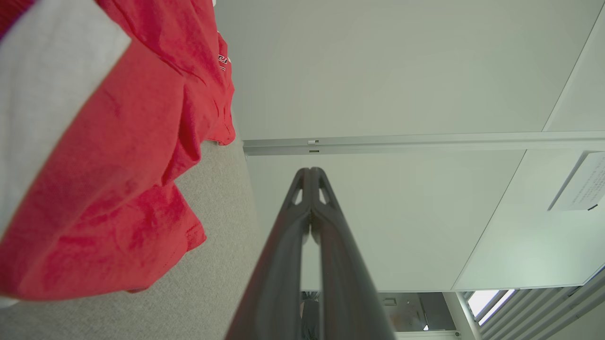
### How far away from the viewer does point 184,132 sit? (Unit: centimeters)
14.7 cm

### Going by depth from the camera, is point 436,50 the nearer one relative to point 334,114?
yes

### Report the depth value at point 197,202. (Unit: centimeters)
25.4 cm

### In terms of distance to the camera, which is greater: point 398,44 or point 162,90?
point 398,44

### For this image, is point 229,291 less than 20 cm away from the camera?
no

